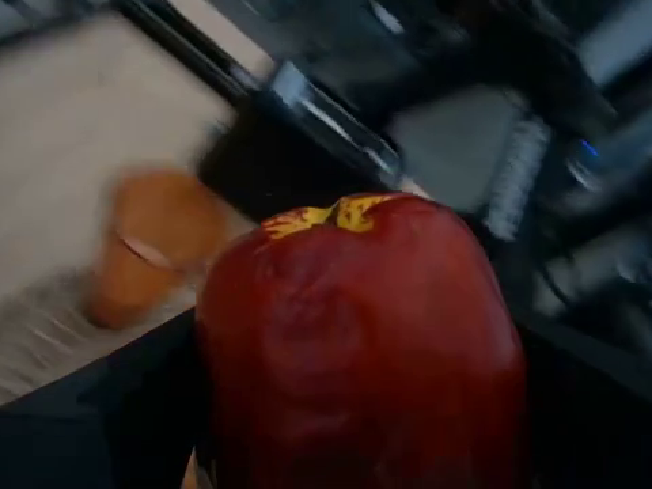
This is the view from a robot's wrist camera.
How far is the apple located at [359, 347] from where the picture was taken (m)? Don't guess: give "skip" if it isn't shown. -> 0.073 meters
